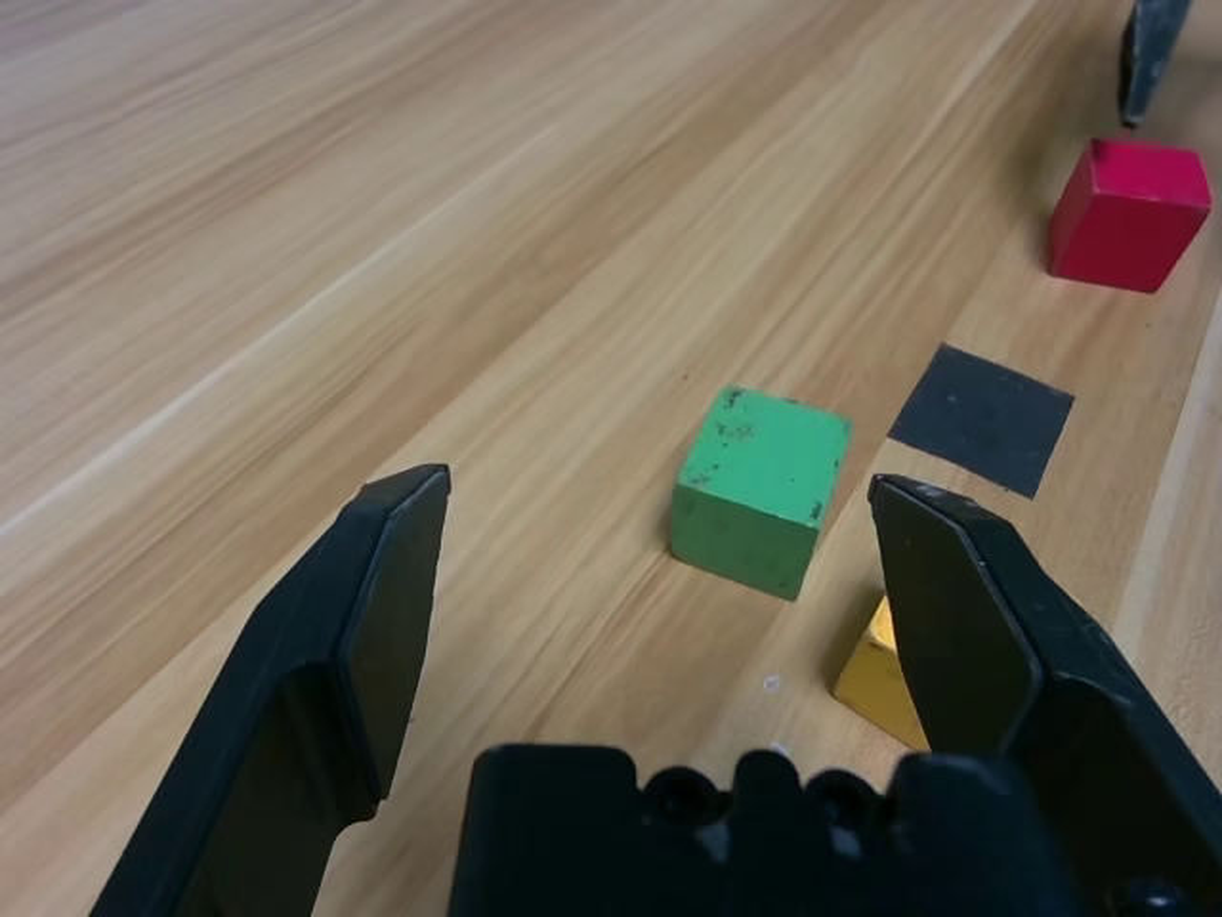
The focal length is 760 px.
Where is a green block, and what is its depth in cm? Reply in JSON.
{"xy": [757, 478], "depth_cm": 20.3}
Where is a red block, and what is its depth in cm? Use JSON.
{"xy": [1131, 211], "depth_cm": 27.7}
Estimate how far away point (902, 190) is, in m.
0.350
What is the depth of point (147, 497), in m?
0.258
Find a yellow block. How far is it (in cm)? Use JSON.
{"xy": [871, 688], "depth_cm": 18.7}
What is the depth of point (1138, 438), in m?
0.251
